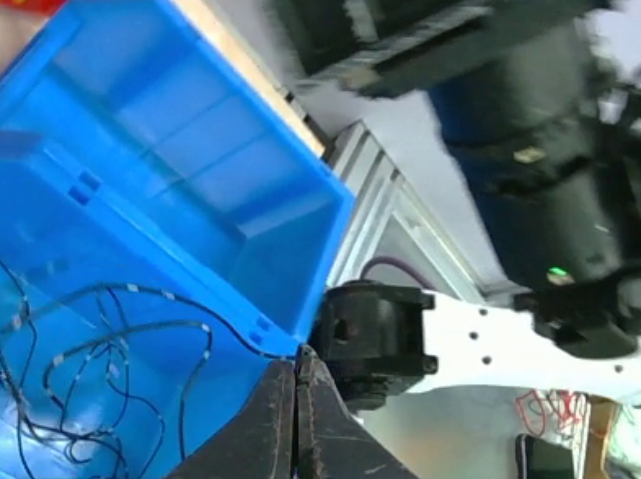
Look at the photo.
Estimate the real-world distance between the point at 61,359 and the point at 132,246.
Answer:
12 centimeters
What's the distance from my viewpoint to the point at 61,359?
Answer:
41 centimeters
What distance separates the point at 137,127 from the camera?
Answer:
48 centimeters
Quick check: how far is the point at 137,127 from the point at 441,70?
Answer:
33 centimeters
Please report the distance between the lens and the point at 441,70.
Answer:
20 centimeters
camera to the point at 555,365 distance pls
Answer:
45 centimeters
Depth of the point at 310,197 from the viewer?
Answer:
49 centimeters
